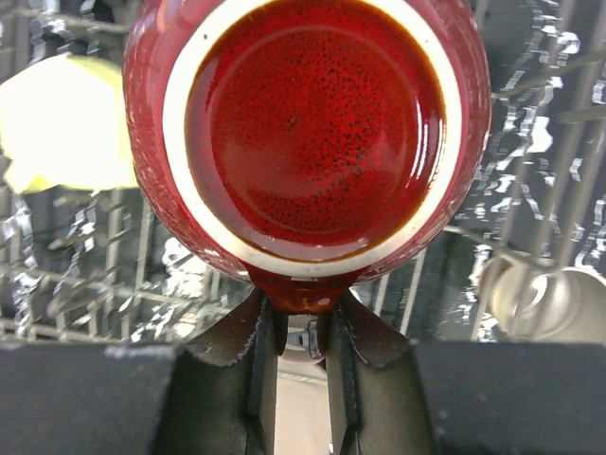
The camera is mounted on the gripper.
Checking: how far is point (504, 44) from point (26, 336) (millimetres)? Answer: 540
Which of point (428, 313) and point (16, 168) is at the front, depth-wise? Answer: point (16, 168)
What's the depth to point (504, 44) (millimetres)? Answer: 311
